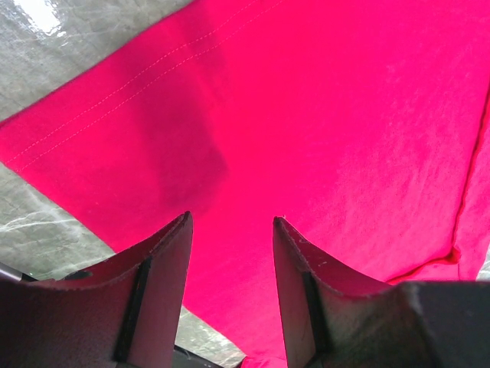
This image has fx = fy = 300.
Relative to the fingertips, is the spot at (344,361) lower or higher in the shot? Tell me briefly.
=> The spot at (344,361) is lower in the shot.
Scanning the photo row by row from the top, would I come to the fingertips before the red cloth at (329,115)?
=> No.
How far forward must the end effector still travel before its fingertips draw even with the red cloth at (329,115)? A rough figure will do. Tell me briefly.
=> The red cloth at (329,115): 9 centimeters.
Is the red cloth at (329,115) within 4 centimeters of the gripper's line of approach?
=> no
